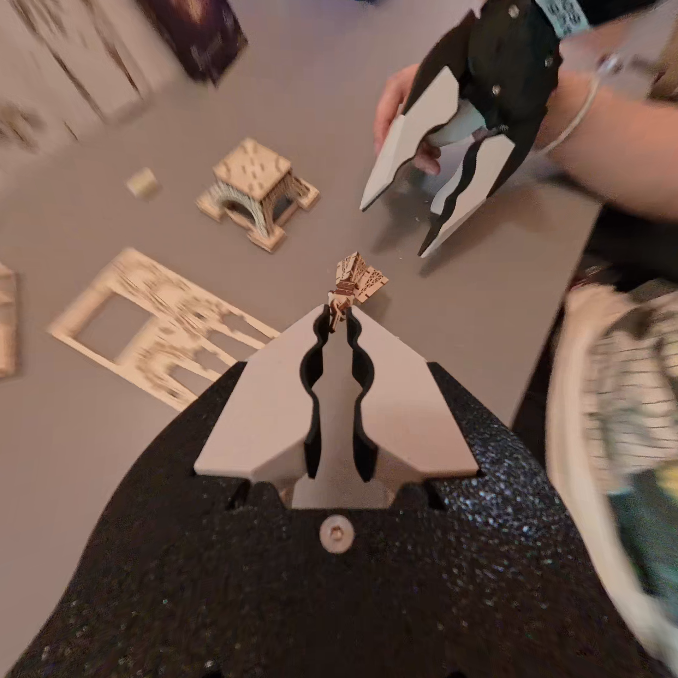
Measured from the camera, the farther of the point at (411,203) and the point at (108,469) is the point at (411,203).
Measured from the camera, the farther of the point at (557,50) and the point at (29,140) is the point at (29,140).
